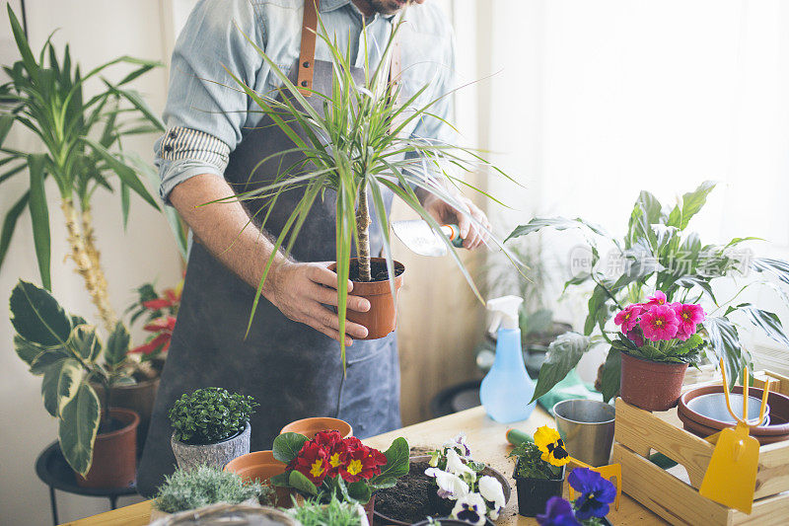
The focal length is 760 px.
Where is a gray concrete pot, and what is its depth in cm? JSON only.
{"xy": [211, 451], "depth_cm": 122.6}
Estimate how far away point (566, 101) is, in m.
2.30
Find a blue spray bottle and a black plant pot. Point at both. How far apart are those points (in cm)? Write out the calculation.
Blue spray bottle: at (507, 366), depth ≈ 163.8 cm
Black plant pot: at (537, 492), depth ≈ 124.0 cm
Gap across the image ≈ 15.2 cm
Depth gap = 163.8 - 124.0 = 39.8 cm
Total distance = √(gap across the image² + depth gap²) = √(15.2² + 39.8²) = 42.6 cm
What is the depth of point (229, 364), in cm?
173.6
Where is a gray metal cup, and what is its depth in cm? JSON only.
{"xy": [586, 429], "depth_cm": 139.4}
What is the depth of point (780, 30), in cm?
160.7
